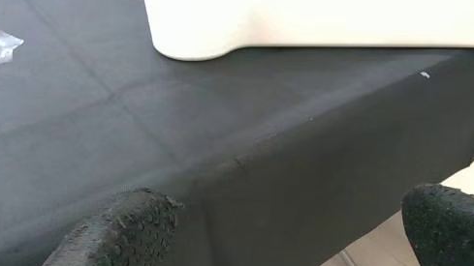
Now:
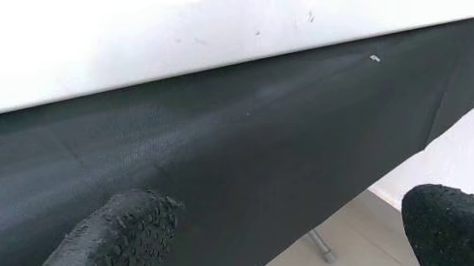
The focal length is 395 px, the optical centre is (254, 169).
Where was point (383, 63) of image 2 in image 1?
[427, 84]
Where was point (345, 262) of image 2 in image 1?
out of view
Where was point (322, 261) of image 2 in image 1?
out of view
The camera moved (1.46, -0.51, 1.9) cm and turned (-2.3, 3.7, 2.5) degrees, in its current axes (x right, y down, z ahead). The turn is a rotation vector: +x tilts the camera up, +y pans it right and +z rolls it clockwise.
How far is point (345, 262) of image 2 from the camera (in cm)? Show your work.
In image 1: out of view, so can't triangulate
Depth ≈ 91.3 cm
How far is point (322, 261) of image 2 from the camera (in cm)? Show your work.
In image 1: out of view, so can't triangulate
Depth ≈ 91.0 cm
